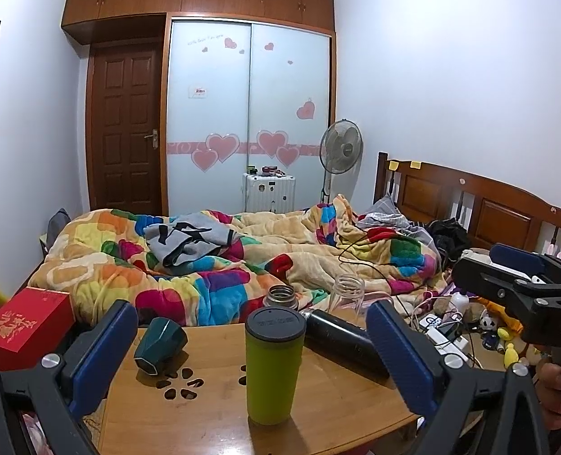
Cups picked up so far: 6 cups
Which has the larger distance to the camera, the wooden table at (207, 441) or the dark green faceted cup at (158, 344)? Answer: the dark green faceted cup
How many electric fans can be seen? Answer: One
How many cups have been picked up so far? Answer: 6 cups
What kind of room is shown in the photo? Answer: A bedroom
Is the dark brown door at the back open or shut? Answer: Shut
